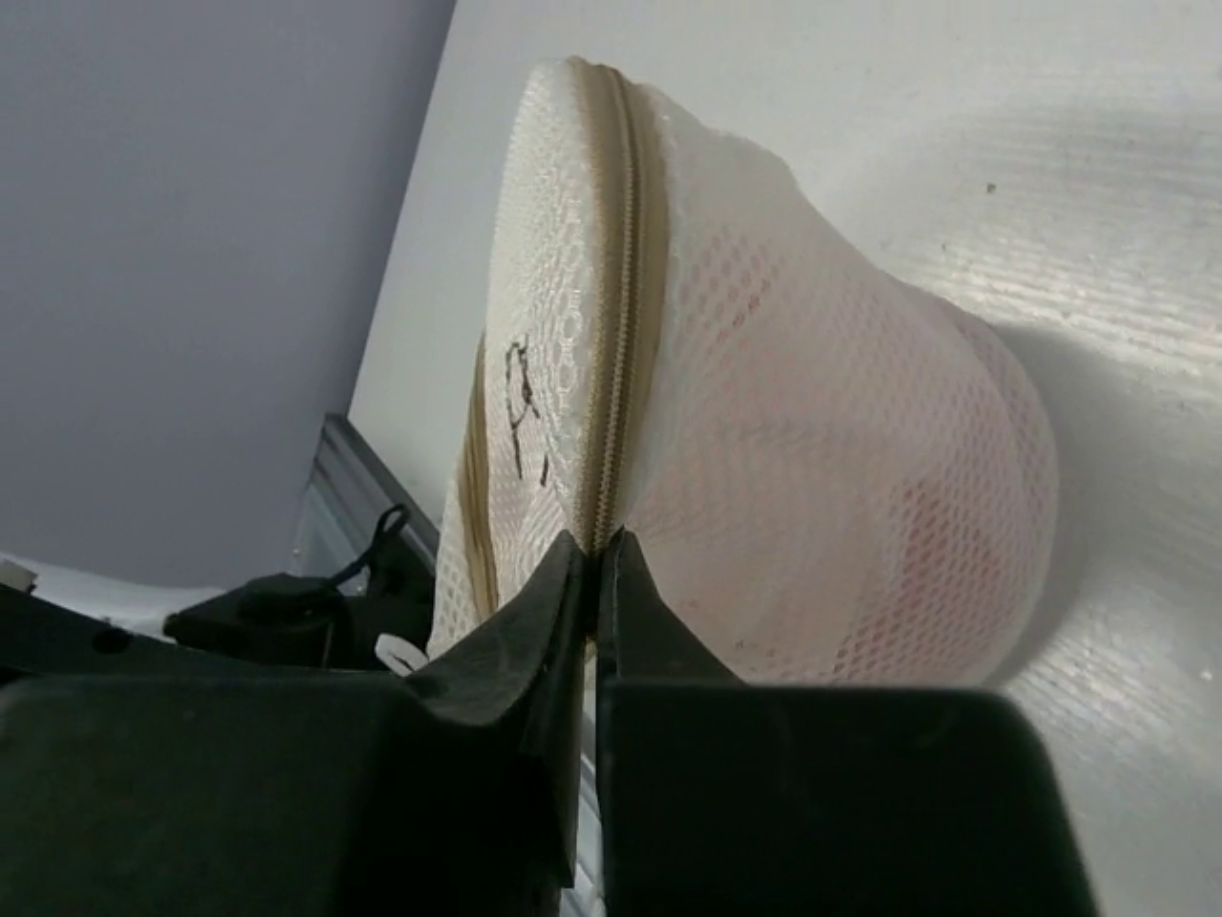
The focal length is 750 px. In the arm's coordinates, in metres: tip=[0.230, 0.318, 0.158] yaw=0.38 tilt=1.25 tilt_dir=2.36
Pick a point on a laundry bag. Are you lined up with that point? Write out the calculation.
Laundry bag: pixel (821, 447)
Where the gripper would land if it went straight down: (962, 566)
Error right in the image ≈ 0.024 m, ignoring height (the point only appears left of the landing spot because of the viewpoint)
Error up in the image ≈ 0.022 m
Image right, in the arm's axes = (cos(yaw), sin(yaw)) = (cos(0.38), sin(0.38)) = (0.929, 0.371)
Image up, in the arm's axes = (-sin(yaw), cos(yaw)) = (-0.371, 0.929)
Move = error right × image right + error up × image up = 0.024 × (0.929, 0.371) + 0.022 × (-0.371, 0.929) = (0.014, 0.029) m
Goal = tip + move = (0.230, 0.318) + (0.014, 0.029) = (0.244, 0.347) m
Distance to move = √(0.014² + 0.029²) = 0.032 m
Lined up (within 0.02 m)? 0.032 ≥ 0.02, so no
